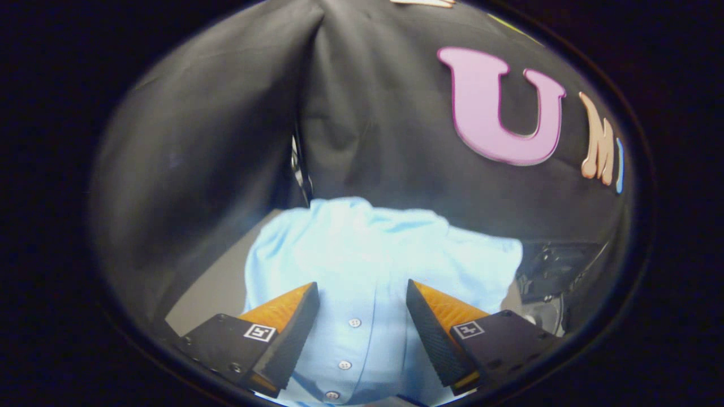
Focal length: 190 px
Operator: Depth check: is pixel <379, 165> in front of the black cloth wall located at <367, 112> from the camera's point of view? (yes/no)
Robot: No.
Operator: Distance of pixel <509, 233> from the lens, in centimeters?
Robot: 43.4 centimeters.
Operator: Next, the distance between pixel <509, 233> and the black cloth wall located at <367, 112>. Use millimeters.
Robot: 552 millimeters.
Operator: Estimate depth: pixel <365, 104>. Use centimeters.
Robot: 35.7 centimeters.
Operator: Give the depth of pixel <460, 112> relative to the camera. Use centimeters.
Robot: 30.3 centimeters.
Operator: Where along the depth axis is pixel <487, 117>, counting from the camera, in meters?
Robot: 0.284 meters.
